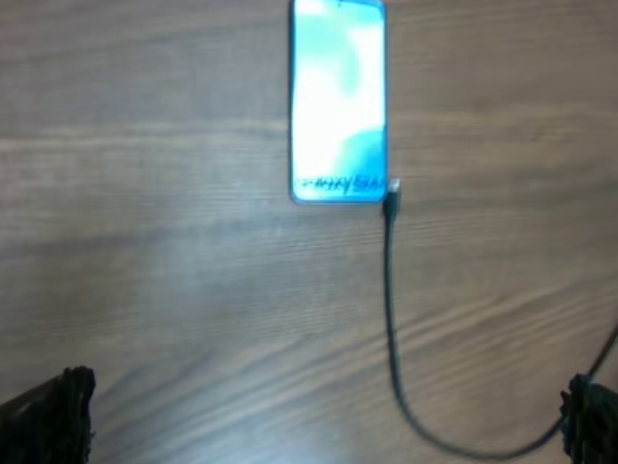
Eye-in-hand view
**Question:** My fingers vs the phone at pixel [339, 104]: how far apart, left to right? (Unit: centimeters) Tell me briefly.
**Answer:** Should be 0.3cm to the right.

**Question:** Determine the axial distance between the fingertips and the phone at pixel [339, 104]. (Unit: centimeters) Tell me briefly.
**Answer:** The phone at pixel [339, 104]: 30.8cm.

